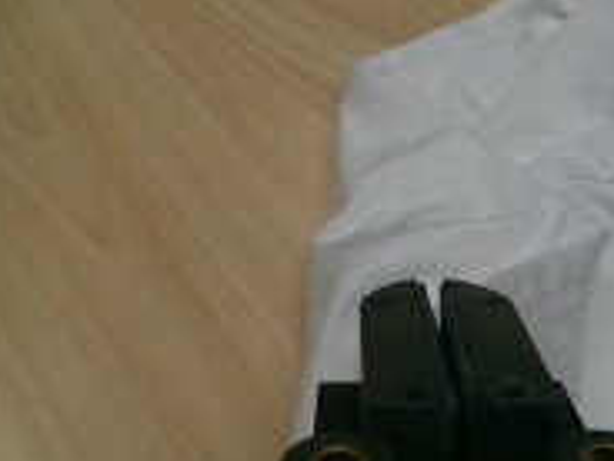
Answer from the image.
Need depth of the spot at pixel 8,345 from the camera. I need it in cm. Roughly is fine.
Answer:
Roughly 19 centimeters.
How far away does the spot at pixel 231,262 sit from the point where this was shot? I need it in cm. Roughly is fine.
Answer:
Roughly 20 centimeters.
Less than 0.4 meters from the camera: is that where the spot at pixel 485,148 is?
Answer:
Yes.
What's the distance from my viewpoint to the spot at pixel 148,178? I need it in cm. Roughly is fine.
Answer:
Roughly 22 centimeters.
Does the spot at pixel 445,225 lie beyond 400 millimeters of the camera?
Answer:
No.
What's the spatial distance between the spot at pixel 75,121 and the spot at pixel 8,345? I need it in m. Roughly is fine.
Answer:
Roughly 0.08 meters.
